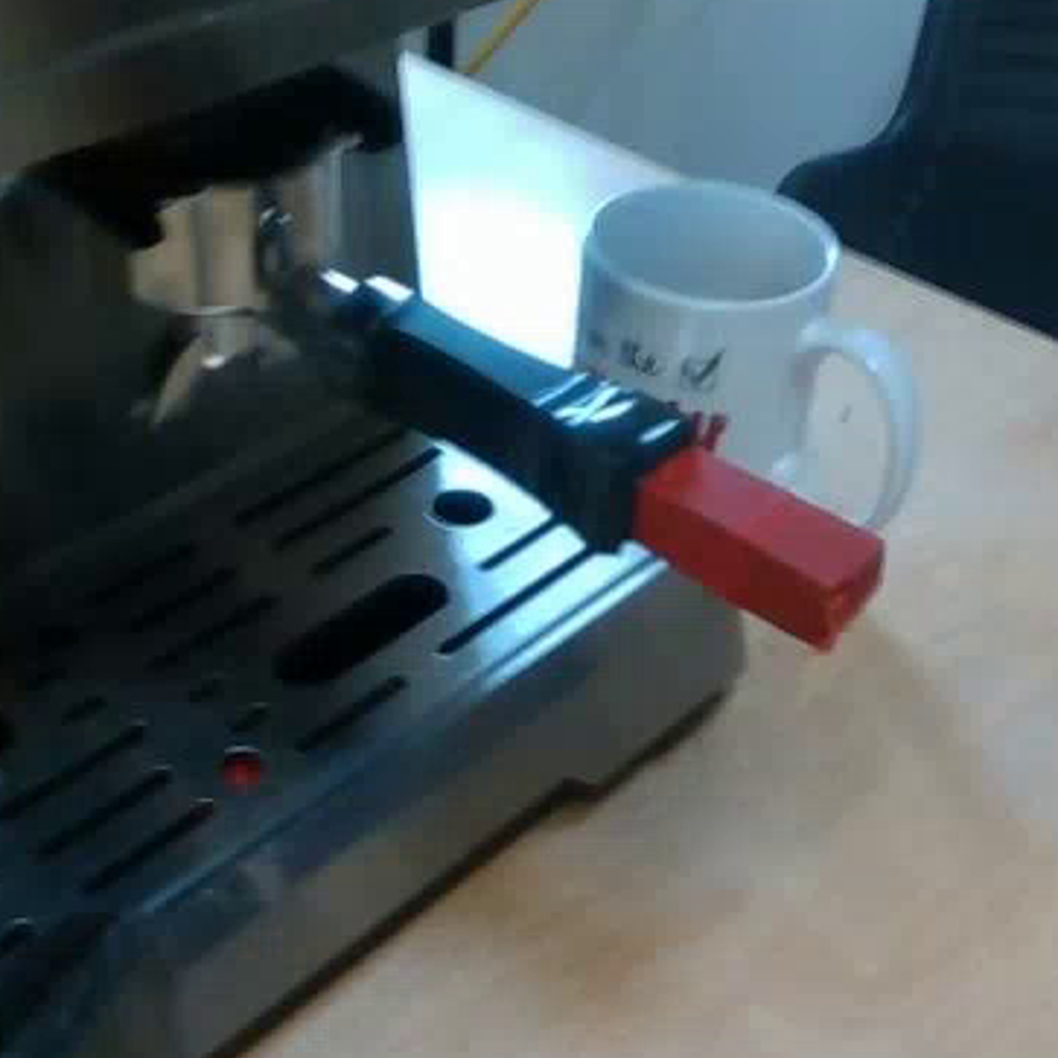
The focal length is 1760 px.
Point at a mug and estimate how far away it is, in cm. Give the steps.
Location: (724, 324)
Edges: (583, 242), (916, 409)
Span in pixels = √((916 − 583)² + (409 − 242)²) = 373 px
Physical span ≈ 11.5 cm
Distance = focal length × physical span / span in pixels = 1760 × 11.5 / 373 = 54.3 cm
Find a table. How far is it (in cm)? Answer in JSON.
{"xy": [1001, 820], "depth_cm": 50.1}
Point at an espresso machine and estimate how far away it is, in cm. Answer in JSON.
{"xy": [607, 703], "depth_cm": 46.9}
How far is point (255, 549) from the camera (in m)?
0.479
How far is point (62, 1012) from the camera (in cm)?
9.9
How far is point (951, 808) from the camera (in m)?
0.503
